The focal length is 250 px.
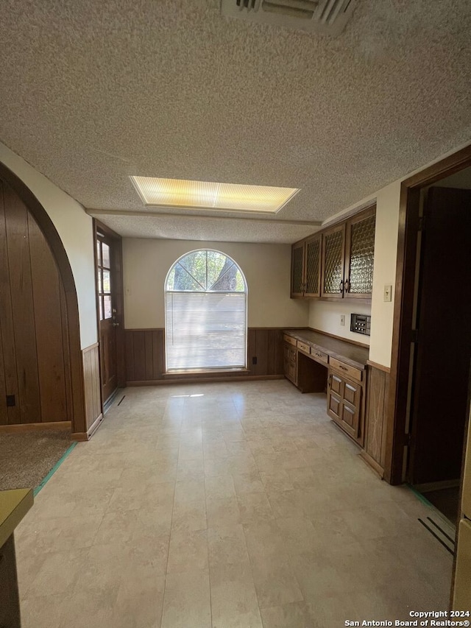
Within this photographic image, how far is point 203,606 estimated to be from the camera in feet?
3.87

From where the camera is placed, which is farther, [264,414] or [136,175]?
[264,414]

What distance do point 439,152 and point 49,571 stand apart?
3281mm

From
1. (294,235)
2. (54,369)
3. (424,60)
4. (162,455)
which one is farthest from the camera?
(294,235)

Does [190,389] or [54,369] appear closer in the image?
[54,369]

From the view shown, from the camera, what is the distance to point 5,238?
2.52 metres

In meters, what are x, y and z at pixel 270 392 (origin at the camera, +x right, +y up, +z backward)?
(0.53, -1.20, -3.80)

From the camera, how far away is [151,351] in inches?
161

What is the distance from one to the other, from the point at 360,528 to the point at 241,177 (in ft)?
8.44

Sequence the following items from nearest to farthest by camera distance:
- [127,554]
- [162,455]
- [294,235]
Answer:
[127,554], [162,455], [294,235]

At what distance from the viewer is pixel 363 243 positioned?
8.08ft

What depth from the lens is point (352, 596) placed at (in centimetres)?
123

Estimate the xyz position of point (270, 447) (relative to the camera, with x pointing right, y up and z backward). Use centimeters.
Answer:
(34, -130, -243)

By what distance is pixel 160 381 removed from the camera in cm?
410

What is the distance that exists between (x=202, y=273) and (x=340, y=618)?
3865mm

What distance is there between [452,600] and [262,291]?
377cm

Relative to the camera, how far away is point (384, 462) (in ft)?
6.70

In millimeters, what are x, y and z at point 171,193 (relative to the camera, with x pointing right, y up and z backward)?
(-645, 1201, -2498)

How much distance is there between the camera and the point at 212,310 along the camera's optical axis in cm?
429

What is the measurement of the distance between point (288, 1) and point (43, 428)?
12.3 feet

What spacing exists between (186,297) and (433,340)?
131 inches

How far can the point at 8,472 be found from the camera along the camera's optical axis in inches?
81.5

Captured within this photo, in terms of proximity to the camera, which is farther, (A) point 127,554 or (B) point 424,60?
(A) point 127,554
